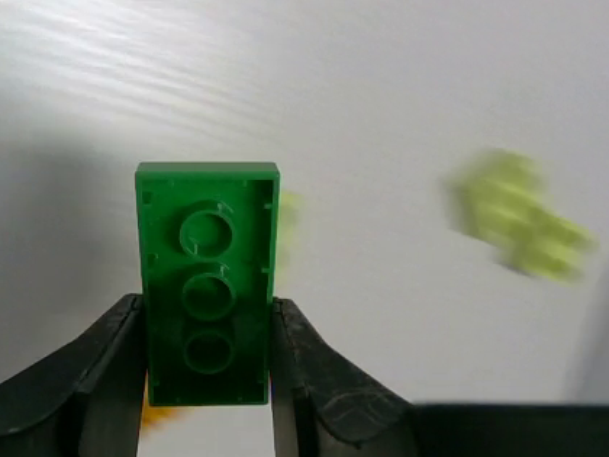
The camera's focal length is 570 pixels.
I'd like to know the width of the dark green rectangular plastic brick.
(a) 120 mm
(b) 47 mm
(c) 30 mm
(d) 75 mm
c
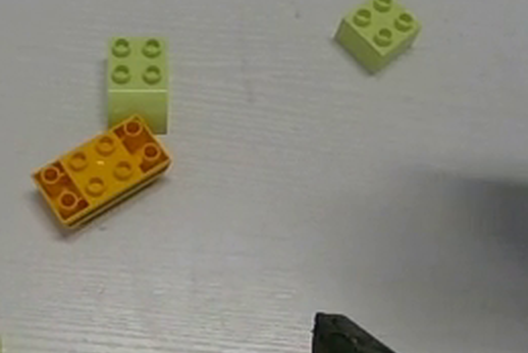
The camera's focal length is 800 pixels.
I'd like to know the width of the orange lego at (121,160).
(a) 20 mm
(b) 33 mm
b
